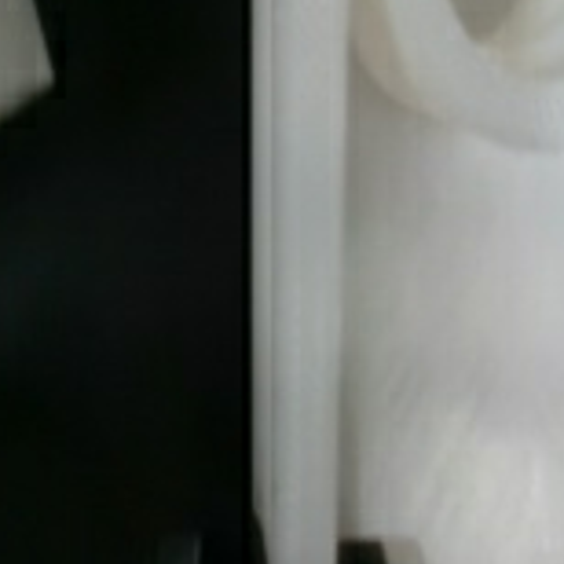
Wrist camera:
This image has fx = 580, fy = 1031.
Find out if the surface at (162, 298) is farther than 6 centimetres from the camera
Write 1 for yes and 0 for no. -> 1
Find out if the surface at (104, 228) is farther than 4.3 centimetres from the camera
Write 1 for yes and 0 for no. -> 1
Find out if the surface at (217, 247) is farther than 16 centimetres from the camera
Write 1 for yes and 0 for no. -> 0
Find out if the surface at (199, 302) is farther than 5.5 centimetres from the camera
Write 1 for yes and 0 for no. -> 1
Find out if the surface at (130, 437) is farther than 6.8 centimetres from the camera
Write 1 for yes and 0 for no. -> 1
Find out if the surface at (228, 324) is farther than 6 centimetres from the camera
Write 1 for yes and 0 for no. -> 1
